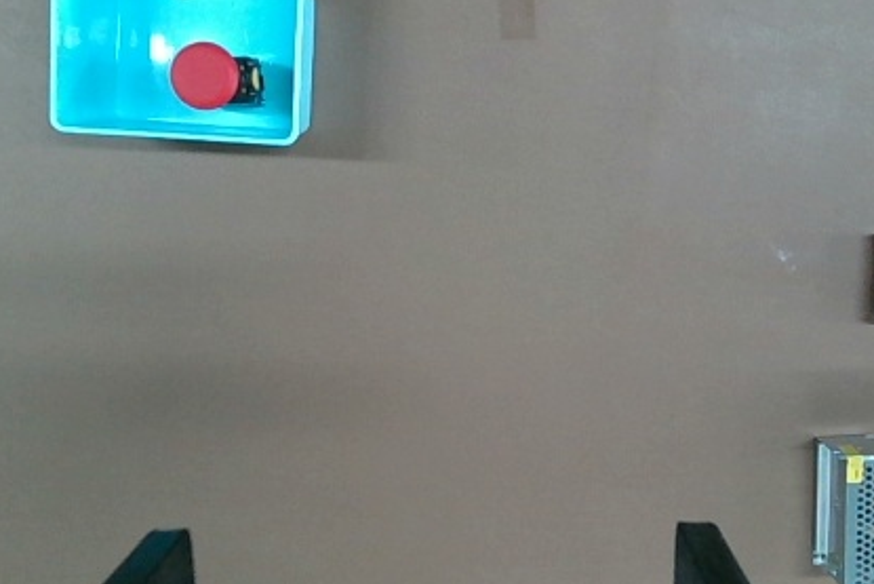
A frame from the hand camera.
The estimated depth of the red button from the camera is 18 in.
